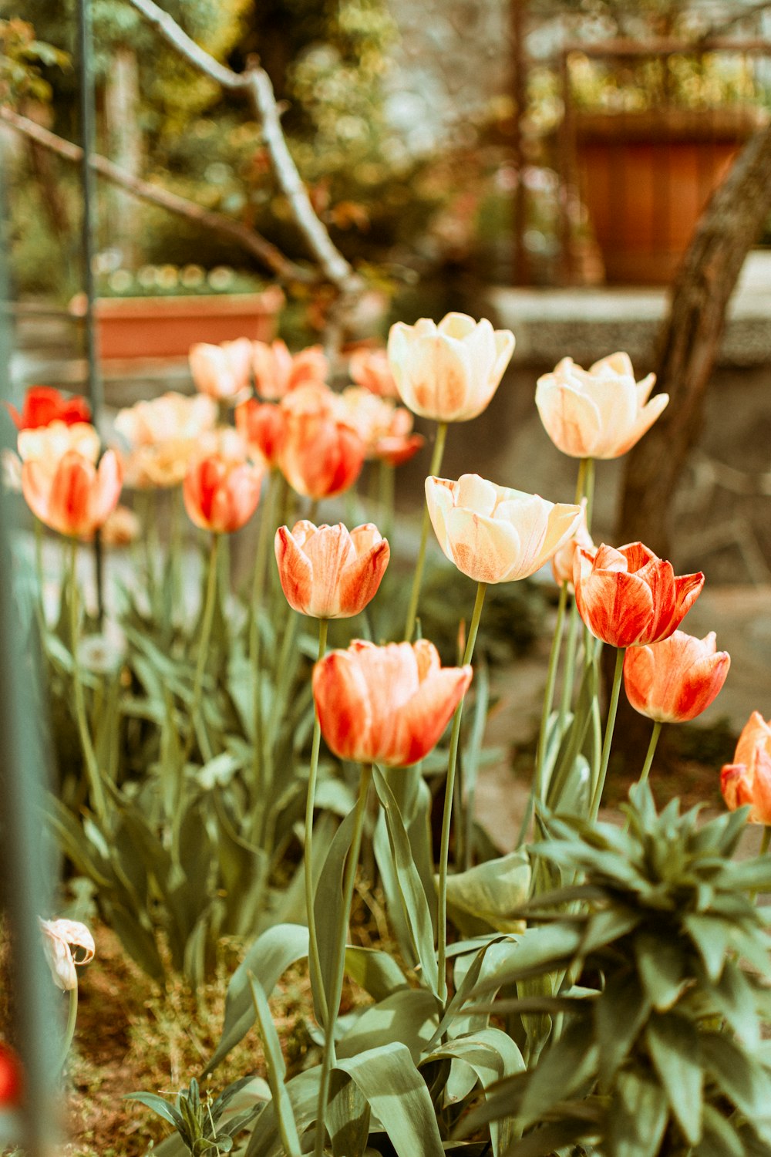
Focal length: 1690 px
required jaw opening for the orange tulip at (x=386, y=700):
61 mm
closer to viewer the orange tulip at (x=386, y=700) vs the green tulip stem at (x=447, y=801):
the orange tulip
the tulip petal at (x=429, y=714) end-to-end length:
49 mm
measured depth of the tulip petal at (x=429, y=714):
673 mm
